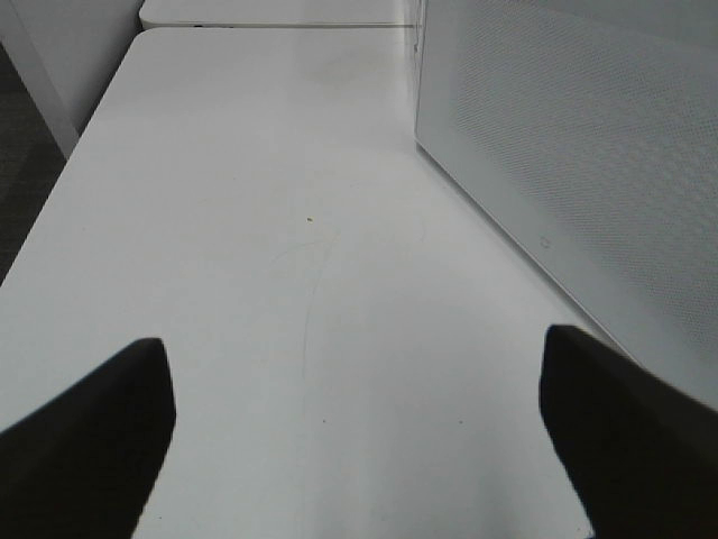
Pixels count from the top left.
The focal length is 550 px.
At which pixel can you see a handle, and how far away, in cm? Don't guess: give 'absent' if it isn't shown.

absent

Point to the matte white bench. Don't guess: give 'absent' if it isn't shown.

281,226

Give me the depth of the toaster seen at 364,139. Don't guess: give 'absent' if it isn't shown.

absent

